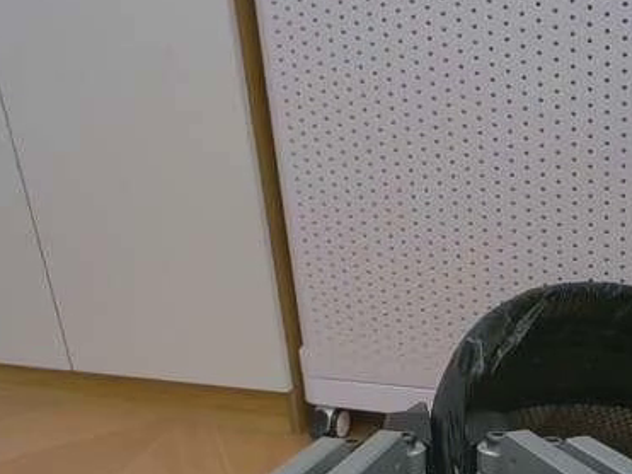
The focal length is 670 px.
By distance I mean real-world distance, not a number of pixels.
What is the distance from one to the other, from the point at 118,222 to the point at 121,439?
0.324 m

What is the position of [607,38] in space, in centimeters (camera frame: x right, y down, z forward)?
(28.4, -19.5, 62.9)

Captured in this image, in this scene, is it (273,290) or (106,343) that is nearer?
(273,290)

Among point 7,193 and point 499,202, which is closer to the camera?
point 499,202

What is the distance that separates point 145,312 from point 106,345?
0.355 ft

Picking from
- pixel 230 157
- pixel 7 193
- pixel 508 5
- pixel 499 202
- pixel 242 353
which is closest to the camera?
pixel 508 5

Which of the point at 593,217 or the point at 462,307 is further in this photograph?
the point at 462,307

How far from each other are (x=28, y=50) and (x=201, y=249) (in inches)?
13.99

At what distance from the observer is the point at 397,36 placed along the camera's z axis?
73.1cm

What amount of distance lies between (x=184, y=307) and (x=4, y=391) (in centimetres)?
48.7

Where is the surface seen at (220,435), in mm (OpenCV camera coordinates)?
(-137, 291, 996)

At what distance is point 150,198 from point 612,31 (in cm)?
61.9

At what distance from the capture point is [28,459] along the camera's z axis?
101.4cm

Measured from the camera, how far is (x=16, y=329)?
1.156 m

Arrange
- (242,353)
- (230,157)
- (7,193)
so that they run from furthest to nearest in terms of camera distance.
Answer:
(7,193), (242,353), (230,157)

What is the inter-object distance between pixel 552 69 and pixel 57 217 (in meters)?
0.735

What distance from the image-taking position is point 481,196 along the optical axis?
0.735 m

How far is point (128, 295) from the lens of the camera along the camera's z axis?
3.351ft

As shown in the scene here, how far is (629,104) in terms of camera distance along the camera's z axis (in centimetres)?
63.5

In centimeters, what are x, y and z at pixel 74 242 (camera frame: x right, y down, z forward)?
(-35.0, 1.0, 103.9)

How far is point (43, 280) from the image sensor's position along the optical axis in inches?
43.03

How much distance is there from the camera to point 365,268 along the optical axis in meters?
0.832

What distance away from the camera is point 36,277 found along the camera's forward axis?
1.096 meters
